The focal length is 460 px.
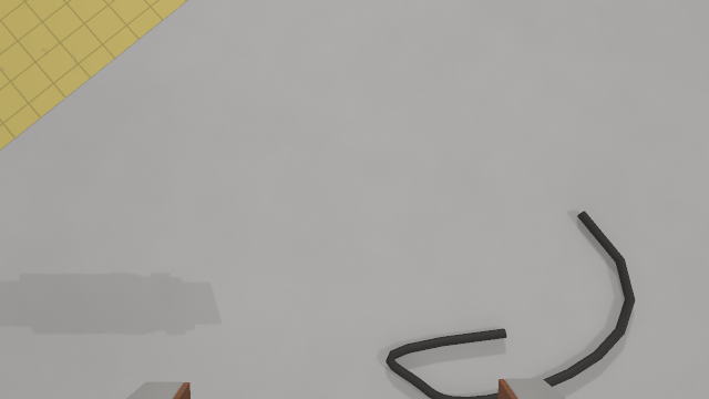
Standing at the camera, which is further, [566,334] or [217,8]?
[217,8]

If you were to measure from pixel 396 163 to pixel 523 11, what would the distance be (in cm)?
9.4

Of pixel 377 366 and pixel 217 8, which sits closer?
pixel 377 366

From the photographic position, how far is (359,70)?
210 mm

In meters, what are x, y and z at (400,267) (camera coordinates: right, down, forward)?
(0.020, 0.029, 0.196)

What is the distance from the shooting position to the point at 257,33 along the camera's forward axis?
0.21 metres

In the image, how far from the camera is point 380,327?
19.2cm

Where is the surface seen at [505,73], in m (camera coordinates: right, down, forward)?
(0.069, -0.057, 0.209)

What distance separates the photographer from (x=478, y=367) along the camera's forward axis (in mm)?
189

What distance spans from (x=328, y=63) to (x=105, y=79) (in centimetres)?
10.3

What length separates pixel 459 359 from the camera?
189 millimetres

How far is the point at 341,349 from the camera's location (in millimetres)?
191

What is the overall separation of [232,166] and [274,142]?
2.1 cm

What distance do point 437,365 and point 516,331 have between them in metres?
0.04

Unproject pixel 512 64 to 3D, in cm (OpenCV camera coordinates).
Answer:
(7.2, -6.2, 21.0)

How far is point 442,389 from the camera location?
0.616 feet

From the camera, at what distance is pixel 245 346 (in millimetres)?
191

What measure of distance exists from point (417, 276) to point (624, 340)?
3.51 inches

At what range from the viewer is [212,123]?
0.21 metres
